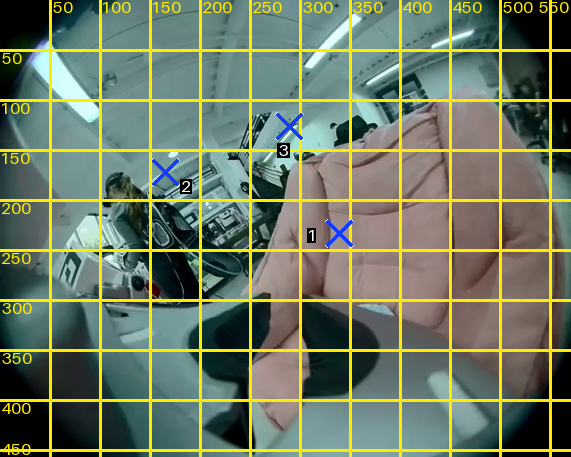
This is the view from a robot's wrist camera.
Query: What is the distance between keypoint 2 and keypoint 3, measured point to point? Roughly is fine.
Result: 466 cm
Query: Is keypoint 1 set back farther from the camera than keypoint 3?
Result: No
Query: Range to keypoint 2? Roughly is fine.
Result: 148 cm
